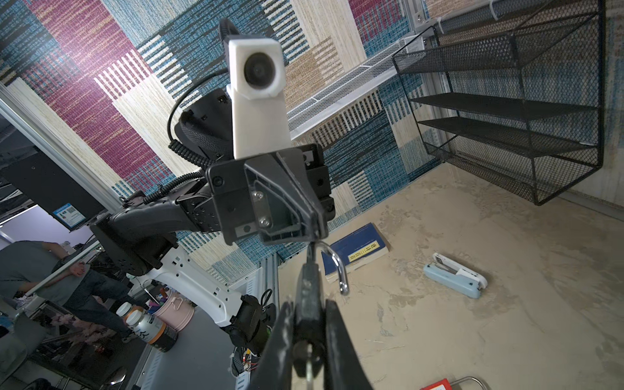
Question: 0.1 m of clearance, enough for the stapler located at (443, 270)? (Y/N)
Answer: Y

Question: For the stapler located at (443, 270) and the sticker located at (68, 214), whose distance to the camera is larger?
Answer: The sticker is the more distant one.

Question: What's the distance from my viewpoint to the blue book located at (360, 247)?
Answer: Estimated at 63.8 cm.

